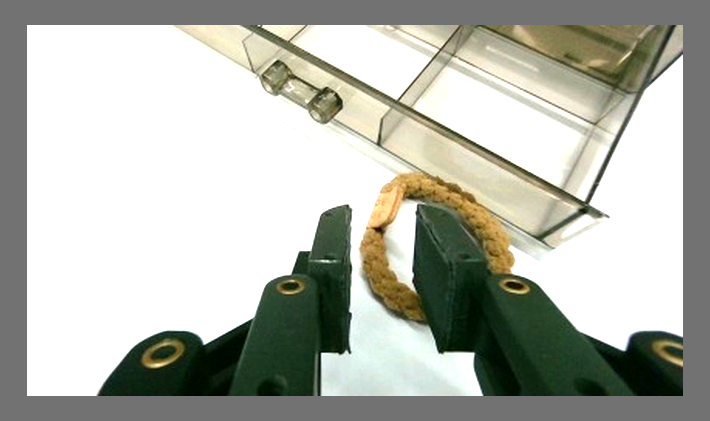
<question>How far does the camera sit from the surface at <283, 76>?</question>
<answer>Approximately 0.136 m.</answer>
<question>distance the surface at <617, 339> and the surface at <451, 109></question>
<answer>Approximately 0.108 m.</answer>
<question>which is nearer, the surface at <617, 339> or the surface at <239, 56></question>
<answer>The surface at <617, 339>.</answer>
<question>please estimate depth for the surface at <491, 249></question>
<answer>Approximately 0.115 m.</answer>
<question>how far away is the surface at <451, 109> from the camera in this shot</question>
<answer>Approximately 0.153 m.</answer>
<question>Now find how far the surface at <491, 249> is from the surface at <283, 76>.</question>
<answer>Approximately 0.104 m.</answer>
